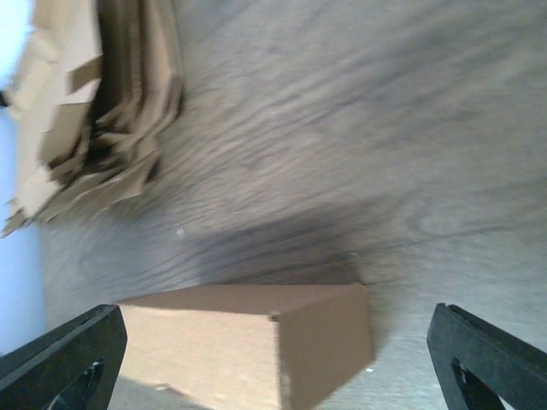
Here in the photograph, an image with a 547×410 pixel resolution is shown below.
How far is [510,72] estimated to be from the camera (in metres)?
0.170

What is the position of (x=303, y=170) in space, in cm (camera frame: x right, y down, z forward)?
(2.4, -2.6, 25.5)

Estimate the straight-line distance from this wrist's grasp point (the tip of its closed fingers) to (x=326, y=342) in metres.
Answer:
0.096

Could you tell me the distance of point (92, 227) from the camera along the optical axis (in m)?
0.514

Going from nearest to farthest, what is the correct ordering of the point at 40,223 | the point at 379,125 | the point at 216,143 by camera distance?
the point at 379,125 < the point at 216,143 < the point at 40,223

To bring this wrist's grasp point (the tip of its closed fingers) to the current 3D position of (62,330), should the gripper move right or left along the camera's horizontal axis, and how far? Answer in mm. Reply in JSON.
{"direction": "left", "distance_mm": 48}

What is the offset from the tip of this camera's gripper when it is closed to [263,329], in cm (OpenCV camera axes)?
(-0.5, 2.5, 6.3)

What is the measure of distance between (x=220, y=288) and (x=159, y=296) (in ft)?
0.166

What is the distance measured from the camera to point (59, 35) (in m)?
0.496

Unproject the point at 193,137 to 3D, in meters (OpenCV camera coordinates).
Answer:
(-0.081, -0.070, 0.346)

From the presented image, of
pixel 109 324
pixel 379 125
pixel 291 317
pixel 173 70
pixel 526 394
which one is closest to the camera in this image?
pixel 526 394

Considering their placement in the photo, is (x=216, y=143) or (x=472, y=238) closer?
(x=472, y=238)

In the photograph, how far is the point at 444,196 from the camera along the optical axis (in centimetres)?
19.0

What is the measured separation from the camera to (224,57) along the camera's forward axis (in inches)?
12.49

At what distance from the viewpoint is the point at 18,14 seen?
0.591m

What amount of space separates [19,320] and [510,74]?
870 millimetres

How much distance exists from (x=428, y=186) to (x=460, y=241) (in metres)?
0.035

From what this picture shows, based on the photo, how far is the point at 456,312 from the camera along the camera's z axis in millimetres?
85

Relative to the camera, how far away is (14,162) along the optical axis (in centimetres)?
75.7

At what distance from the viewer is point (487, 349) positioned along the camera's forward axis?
0.230ft

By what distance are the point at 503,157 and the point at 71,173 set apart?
392mm

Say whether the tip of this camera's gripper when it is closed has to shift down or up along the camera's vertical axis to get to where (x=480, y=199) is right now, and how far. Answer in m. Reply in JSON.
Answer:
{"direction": "up", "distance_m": 0.037}

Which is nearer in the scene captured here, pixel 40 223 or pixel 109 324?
pixel 109 324

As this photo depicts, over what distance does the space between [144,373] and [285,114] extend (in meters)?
0.216

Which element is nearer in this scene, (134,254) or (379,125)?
(379,125)

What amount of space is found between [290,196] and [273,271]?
6.3 centimetres

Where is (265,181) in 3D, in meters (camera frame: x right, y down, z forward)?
(-0.005, -0.020, 0.281)
